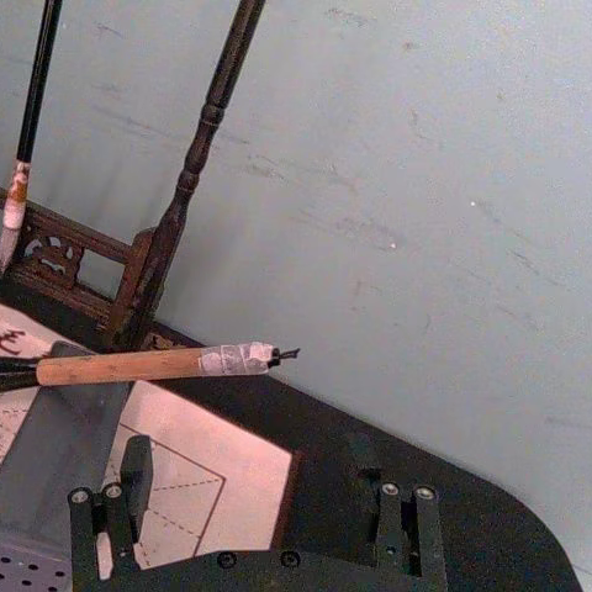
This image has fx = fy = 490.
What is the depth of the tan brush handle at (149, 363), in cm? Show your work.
Real size ≈ 11.2 cm
Edges: (37, 370), (272, 357)
Apparent size = sqrt((272 - 37)^2 + (370 - 357)^2) = 235 px
Distance from the camera = focal length * real size / apparent size = 490 * 11.2 / 235 = 23.4 cm
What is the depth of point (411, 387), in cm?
42.2
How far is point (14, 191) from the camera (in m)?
0.302
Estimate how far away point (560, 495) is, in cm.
42.1
